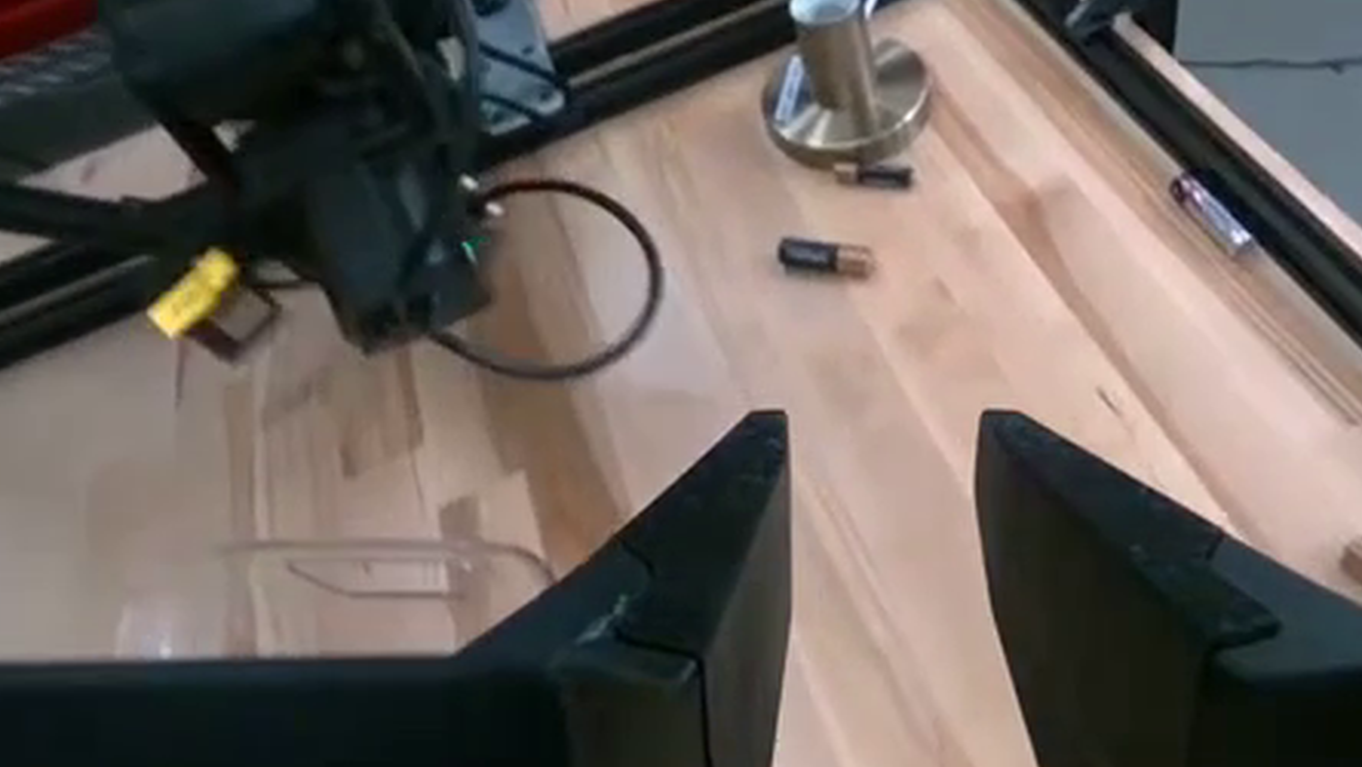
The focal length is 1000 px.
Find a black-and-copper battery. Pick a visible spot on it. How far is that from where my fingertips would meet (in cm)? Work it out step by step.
Where the fingertips would meet: at (902, 451), depth ≈ 10.9 cm
Black-and-copper battery: at (1197, 200), depth ≈ 48.2 cm
Forward = object depth - fingertip depth = 48.2 - 10.9 = 37.3 cm
Right of the fingertips ≈ 18.0 cm
Down from the fingertips ≈ -5.7 cm
Total distance = √(forward² + right² + down²) = √(37.3² + 18.0² + (-5.7)²) = 41.8 cm
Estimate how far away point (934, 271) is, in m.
0.500
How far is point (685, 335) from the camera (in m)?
0.504
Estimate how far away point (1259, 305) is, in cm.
45.3
